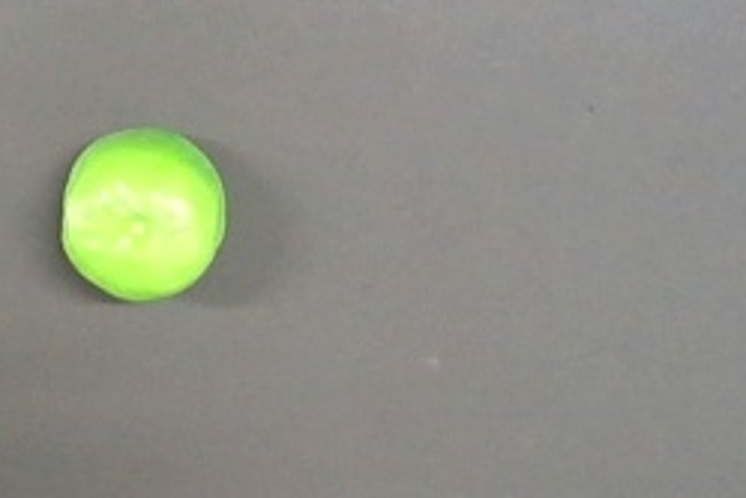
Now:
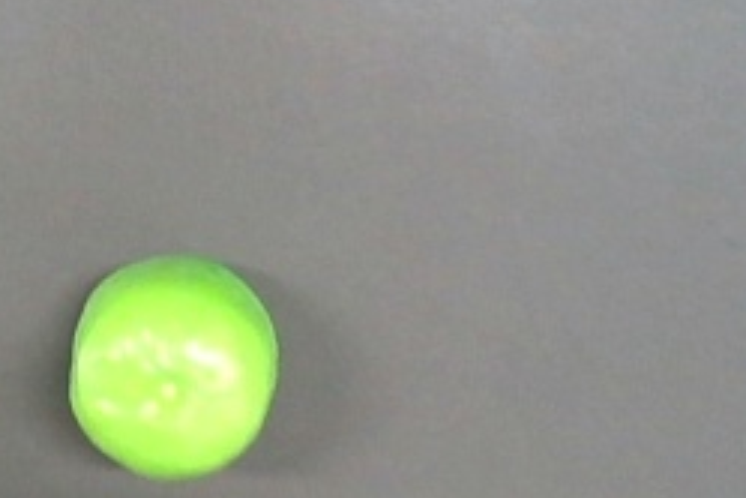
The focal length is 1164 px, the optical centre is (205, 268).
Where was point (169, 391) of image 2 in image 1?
[138, 229]
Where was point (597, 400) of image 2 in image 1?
[484, 238]
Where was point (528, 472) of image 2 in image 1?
[431, 297]
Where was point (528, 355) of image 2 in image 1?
[428, 203]
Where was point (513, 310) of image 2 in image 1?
[415, 167]
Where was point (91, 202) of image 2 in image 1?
[74, 89]
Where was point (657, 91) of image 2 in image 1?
out of view
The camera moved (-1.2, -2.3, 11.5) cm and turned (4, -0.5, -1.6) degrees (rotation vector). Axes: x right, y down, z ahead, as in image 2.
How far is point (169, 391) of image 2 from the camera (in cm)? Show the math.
Match in image 1: (138, 229)
Lens distortion: small
Corrected for the turn = (138, 229) rotated by (-4, 0.5, 1.6) degrees = (148, 309)
Disparity in y = 309 − 391 = -82 px
Pixels from centre = 309 − 268 = 41 px
Depth = (focal length × move down − pixels from centre × move ahead) / disparity = (1164 × (-2.3) − 41 × 11.5) / (-82) = (-2677.2 − 471.5) / (-82) = -3148.7 / (-82) = 38.4 cm
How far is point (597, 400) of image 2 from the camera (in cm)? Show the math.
Match in image 1: (484, 238)
Lens distortion: small
Corrected for the turn = (484, 238) rotated by (-4, 0.5, 1.6) degrees = (495, 327)
Disparity in x = 495 − 597 = -102 px
Pixels from centre = 495 − 205 = 290 px
Depth = (focal length × move right − pixels from centre × move ahead) / disparity = (1164 × (-1.2) − 290 × 11.5) / (-102) = (-1396.8 − 3335) / (-102) = -4731.8 / (-102) = 46.4 cm
